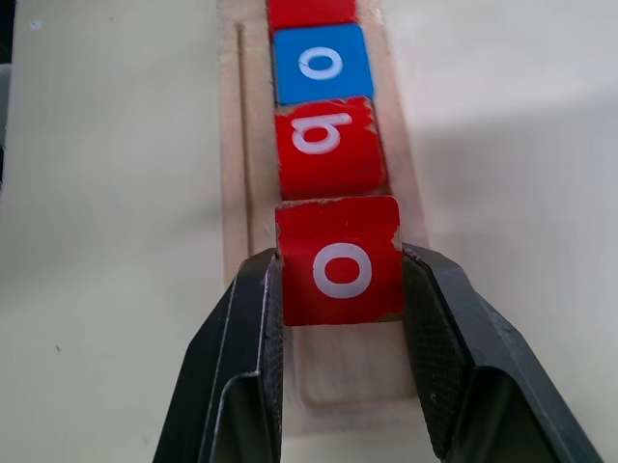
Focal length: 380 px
A gripper closing on the blue block at <321, 62> needs an opening of about 32 mm.
The span of the red block at <340, 245> from edge to edge is 29 mm.
